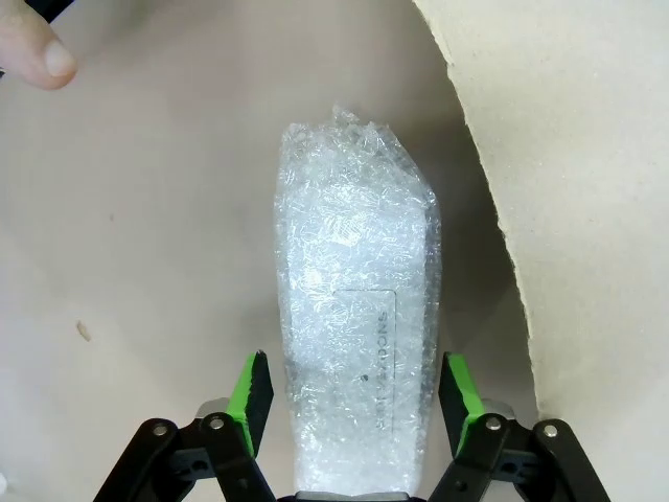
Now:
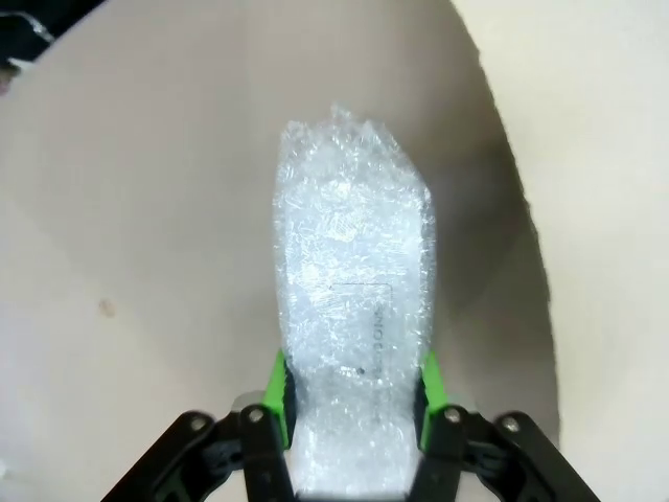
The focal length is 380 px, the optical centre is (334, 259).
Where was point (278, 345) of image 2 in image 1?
hidden
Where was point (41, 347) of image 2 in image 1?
[27, 366]
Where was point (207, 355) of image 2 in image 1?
[186, 379]
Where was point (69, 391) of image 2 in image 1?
[57, 410]
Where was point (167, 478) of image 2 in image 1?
on the gripper
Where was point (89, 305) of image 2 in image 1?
[66, 326]
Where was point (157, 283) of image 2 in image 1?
[129, 305]
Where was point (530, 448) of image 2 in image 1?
on the gripper
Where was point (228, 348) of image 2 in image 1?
[206, 373]
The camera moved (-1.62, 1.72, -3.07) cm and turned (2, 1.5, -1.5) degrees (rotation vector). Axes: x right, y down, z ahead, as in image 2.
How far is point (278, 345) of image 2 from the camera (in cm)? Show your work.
Match in image 1: hidden, so can't triangulate
Estimated depth ≈ 25.0 cm
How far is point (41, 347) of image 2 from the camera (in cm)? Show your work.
Match in image 1: (27, 366)
Lens distortion: too large to triangulate
Estimated depth ≈ 28.8 cm
